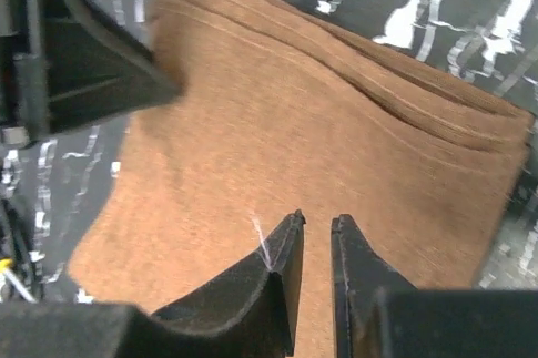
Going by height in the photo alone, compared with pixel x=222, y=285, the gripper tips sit higher.
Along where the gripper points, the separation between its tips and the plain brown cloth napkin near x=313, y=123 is 101 mm.
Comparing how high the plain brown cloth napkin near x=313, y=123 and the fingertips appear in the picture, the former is higher.
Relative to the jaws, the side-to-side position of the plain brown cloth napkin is 5 mm left.
